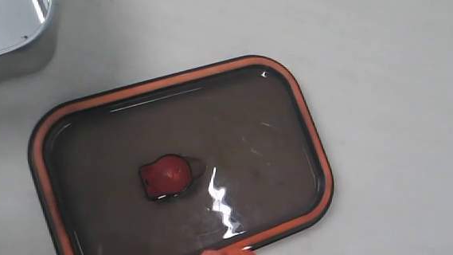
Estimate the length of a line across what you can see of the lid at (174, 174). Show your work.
Actual size ≈ 22.4 cm
Edge pixels: (45, 218), (315, 128)
Apparent size = √((315 - 45)² + (218 - 128)²) = 285 px
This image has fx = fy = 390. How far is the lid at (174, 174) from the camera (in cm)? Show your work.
Distance = focal length · actual size / apparent size = 390 · 22.4 / 285 = 30.7 cm
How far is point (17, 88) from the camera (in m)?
0.301
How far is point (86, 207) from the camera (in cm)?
29.5
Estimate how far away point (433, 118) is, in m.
0.374
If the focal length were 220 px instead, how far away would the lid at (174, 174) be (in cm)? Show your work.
Distance = focal length · actual size / apparent size = 220 · 22.4 / 285 = 17.3 cm
